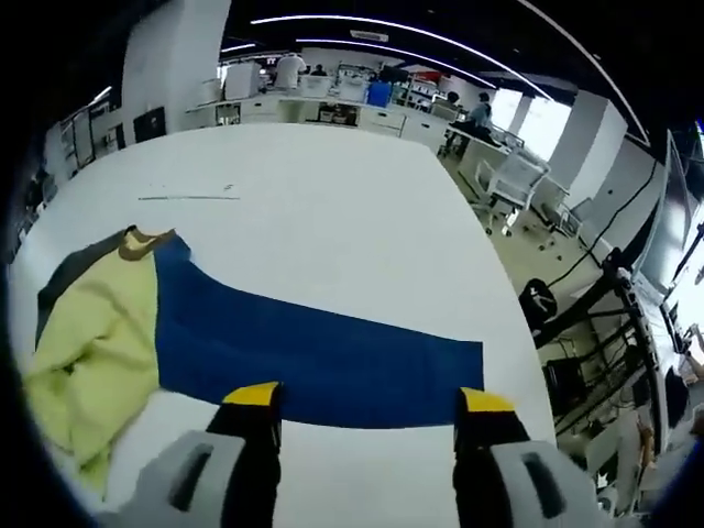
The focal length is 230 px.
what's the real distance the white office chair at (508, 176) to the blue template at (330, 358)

about 87.3 in

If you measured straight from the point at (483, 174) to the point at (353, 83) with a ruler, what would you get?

about 57.9 in

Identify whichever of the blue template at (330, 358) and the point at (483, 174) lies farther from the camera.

the point at (483, 174)

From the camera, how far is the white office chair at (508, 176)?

about 64.6 in

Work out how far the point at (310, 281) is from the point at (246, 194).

about 8.9 in

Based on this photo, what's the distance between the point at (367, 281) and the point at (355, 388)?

about 4.9 in

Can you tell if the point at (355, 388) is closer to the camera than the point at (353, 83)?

yes

